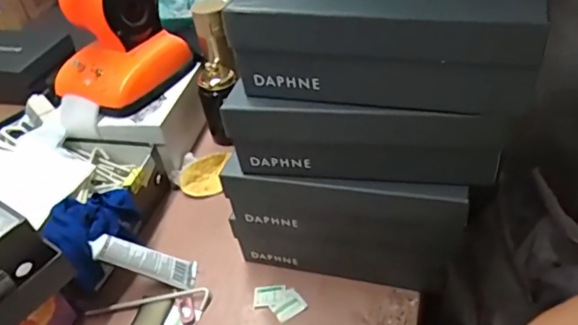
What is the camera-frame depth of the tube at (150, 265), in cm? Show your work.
Opposite edges: (88, 243), (196, 276)
Actual span across the line of sight ≈ 15.9 cm
Apparent span = sqrt((196 - 88)^2 + (276 - 243)^2) = 113 px
Focal length ≈ 500 px
Distance from the camera = focal length * actual span / apparent span = 500 * 15.9 / 113 = 70.4 cm
